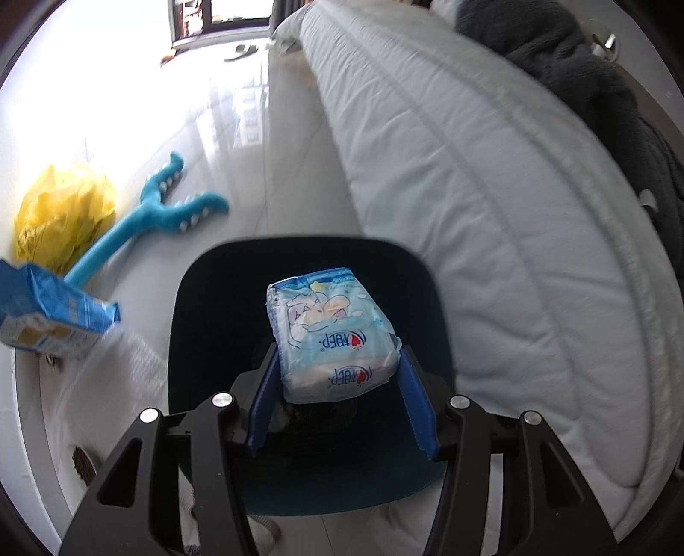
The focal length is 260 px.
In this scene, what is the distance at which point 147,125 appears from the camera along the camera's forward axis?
64.6cm

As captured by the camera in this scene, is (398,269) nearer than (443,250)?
No

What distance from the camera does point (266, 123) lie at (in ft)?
2.285

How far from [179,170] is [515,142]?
71.9 cm

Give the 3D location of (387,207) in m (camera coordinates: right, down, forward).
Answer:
(0.050, -0.082, 0.271)

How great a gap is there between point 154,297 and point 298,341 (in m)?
0.484

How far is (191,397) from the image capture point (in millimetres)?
172

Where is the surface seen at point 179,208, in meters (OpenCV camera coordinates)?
(-0.349, -0.164, 0.481)

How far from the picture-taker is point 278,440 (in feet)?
1.119

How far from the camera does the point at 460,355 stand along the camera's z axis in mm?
185

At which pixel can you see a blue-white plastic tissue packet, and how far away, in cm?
[331,337], 11.6 cm

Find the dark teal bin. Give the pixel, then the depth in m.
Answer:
(205, 299), 0.204 m

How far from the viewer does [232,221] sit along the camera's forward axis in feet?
1.763

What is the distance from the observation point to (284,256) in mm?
216

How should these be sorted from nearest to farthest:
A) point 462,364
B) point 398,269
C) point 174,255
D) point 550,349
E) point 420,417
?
point 420,417, point 550,349, point 462,364, point 398,269, point 174,255

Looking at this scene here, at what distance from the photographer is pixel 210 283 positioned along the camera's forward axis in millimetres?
206

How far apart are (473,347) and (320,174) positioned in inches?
22.91

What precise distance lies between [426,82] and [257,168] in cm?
52.9

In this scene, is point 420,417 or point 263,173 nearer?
point 420,417
